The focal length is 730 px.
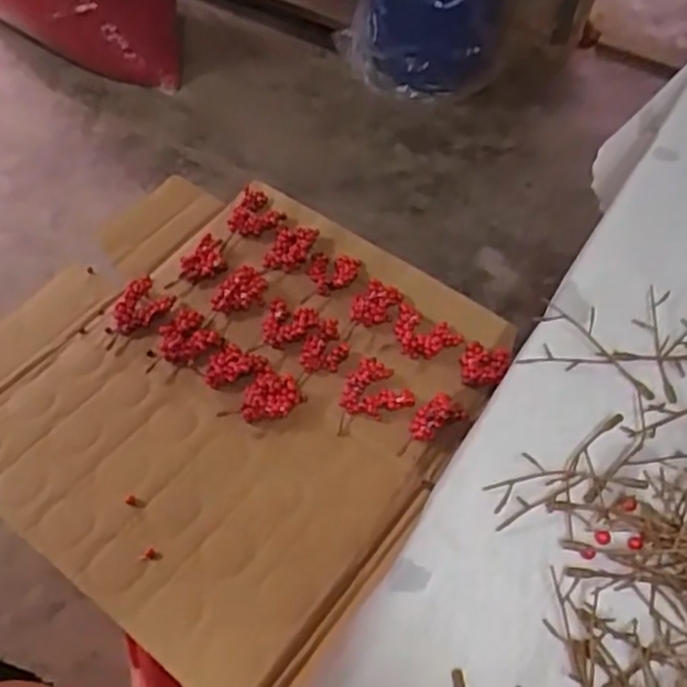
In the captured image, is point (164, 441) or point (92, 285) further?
point (92, 285)

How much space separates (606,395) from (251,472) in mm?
364

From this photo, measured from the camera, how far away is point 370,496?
679 millimetres

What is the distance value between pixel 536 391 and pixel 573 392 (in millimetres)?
22

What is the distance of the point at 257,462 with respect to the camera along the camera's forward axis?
2.257ft

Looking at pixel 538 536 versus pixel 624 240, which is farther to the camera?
pixel 624 240

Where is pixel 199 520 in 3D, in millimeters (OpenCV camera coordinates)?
(-130, 160, 654)

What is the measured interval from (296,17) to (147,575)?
189.5 centimetres

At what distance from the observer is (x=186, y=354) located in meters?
0.749

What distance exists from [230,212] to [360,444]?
0.346 meters

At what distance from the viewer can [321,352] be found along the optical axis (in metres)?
0.764

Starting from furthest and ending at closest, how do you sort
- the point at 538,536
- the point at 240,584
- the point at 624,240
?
the point at 240,584 > the point at 624,240 > the point at 538,536

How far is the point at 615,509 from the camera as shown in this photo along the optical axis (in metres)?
0.374

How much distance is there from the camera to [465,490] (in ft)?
1.238

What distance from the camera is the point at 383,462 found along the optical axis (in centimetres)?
69.9

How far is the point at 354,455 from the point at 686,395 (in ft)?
1.132

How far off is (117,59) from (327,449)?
1675mm

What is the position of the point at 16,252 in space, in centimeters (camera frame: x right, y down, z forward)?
(-71.3, -19.8, 157.9)

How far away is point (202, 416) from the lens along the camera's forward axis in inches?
28.19

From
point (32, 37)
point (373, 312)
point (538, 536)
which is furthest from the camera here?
point (32, 37)

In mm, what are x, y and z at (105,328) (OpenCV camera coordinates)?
(-256, -16, 781)

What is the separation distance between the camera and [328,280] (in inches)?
32.43

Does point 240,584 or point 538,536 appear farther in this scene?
point 240,584
